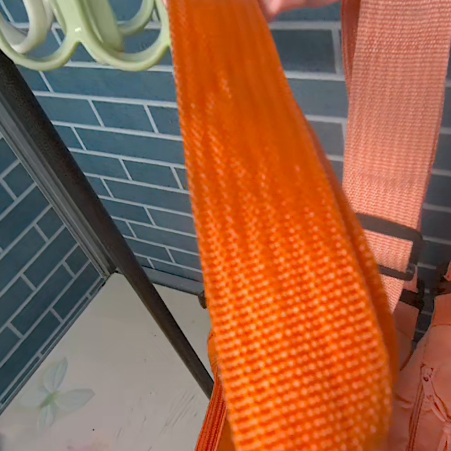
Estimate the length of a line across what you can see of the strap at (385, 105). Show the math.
Physical size ≈ 3.7 cm
Edges: (349, 103), (442, 110)
Size in the image = √((442 - 349)² + (110 - 103)²) = 93 px
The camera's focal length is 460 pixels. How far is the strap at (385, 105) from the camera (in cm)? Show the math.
Depth = focal length · physical size / size in the image = 460 · 3.7 / 93 = 18.3 cm
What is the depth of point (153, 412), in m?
0.630
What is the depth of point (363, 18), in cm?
17.3
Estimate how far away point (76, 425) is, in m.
0.638
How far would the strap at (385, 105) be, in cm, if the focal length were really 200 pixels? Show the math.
Depth = focal length · physical size / size in the image = 200 · 3.7 / 93 = 8.0 cm
